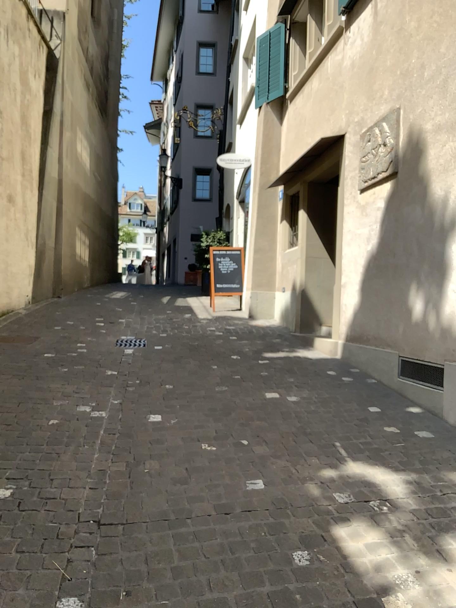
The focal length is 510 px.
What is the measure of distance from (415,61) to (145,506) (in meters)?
4.04

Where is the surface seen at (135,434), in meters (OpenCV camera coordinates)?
(-0.61, 0.86, 3.32)

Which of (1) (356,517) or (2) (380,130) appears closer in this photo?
(1) (356,517)

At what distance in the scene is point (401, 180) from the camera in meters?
4.43

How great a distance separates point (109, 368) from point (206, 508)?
8.76 feet

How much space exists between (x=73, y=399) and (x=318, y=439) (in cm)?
188

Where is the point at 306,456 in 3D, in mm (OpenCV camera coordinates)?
(466, 925, 3064)

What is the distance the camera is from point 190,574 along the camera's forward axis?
195cm

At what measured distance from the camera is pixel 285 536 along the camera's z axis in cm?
221

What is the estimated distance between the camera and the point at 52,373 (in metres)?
4.58

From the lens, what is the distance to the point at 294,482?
273 cm

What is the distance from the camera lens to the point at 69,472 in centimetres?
274

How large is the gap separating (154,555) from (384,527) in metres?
1.04

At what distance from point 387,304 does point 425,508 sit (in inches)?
96.3

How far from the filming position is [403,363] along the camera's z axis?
4.38 metres

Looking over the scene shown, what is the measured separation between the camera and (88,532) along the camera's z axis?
222 cm

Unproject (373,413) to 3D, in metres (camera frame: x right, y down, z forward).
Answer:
(1.08, 0.83, 3.81)

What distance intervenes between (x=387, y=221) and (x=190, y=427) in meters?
2.65

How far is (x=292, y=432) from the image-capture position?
135 inches
